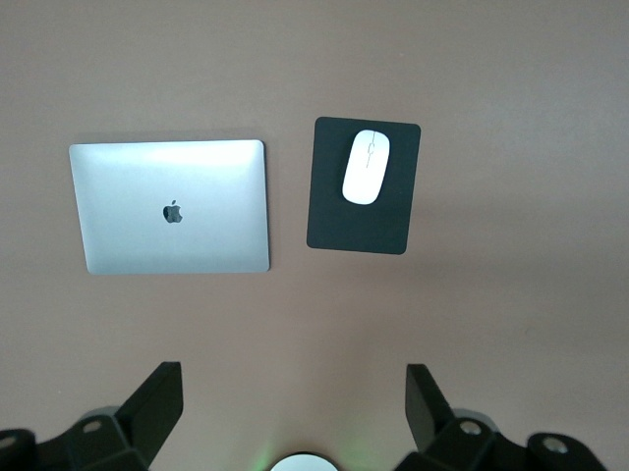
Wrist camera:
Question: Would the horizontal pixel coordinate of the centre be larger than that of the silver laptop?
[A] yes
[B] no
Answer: A

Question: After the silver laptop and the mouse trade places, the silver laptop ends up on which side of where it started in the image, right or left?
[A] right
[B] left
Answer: A

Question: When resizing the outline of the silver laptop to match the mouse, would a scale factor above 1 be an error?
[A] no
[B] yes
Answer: B

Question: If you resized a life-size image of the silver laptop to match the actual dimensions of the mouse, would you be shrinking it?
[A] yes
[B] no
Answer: A

